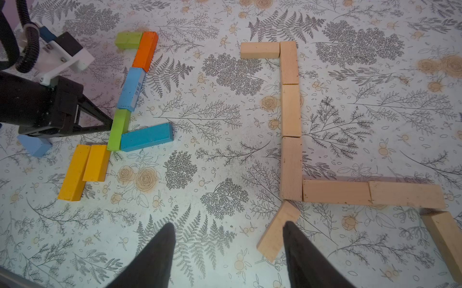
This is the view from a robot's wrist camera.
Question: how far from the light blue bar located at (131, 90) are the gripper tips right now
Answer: roughly 32.6 cm

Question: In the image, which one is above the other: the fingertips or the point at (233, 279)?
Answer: the fingertips

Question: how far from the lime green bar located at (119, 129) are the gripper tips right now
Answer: roughly 29.3 cm

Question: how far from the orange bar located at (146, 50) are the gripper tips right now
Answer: roughly 38.1 cm

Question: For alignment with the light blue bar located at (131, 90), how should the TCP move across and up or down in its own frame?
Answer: left 19.2 cm / up 3.0 cm

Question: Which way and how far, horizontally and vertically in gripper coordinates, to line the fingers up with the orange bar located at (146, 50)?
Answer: left 17.7 cm / up 9.5 cm

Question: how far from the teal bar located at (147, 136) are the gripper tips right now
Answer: roughly 24.6 cm

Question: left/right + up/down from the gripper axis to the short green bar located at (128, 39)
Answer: left 22.4 cm / up 11.6 cm

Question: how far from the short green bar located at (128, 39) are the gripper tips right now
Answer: roughly 43.1 cm

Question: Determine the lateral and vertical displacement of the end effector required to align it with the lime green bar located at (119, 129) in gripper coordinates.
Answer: left 20.1 cm / down 2.7 cm

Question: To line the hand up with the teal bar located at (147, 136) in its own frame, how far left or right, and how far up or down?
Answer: left 14.5 cm / down 3.4 cm

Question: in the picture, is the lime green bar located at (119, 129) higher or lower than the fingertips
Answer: higher

